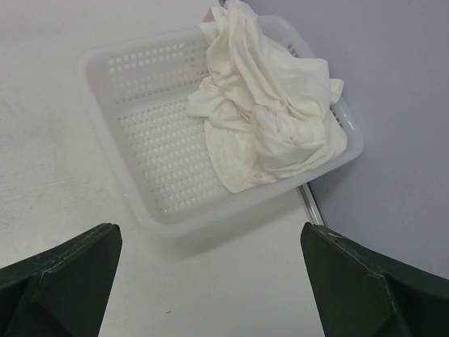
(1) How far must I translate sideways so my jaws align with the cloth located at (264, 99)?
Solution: The lateral move that lines the hand up with the cloth located at (264, 99) is 7.7 cm to the right.
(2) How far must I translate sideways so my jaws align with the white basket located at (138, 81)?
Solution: The lateral move that lines the hand up with the white basket located at (138, 81) is 10.6 cm to the left.
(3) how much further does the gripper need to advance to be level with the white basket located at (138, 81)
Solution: Along where the gripper points, the separation between its tips and the white basket located at (138, 81) is 33.9 cm.
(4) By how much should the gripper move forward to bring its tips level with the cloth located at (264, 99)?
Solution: Along where the gripper points, the separation between its tips and the cloth located at (264, 99) is 29.8 cm.
